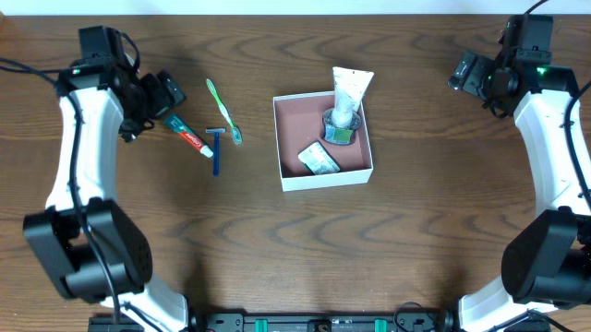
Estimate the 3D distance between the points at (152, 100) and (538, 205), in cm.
60.3
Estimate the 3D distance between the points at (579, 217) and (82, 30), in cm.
68.1
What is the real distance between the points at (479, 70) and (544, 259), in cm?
39.0
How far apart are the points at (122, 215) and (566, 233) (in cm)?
46.5
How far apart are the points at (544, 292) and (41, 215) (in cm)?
54.6
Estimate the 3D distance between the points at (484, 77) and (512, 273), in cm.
36.2
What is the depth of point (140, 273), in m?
0.482
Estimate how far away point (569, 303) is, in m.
0.481
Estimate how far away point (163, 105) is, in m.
0.733
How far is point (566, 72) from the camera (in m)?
0.551
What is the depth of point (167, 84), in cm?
75.3
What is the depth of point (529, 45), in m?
0.596
